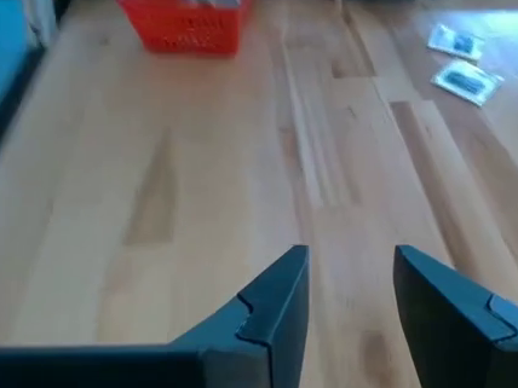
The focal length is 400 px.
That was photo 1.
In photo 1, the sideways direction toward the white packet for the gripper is right.
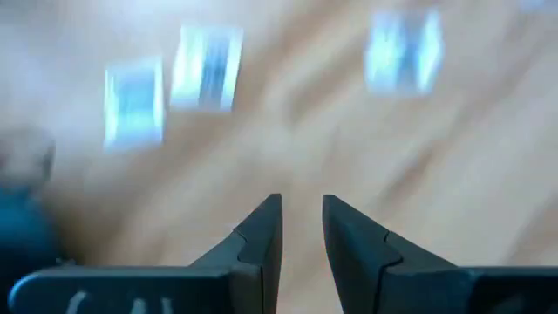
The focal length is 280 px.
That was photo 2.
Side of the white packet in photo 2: left.
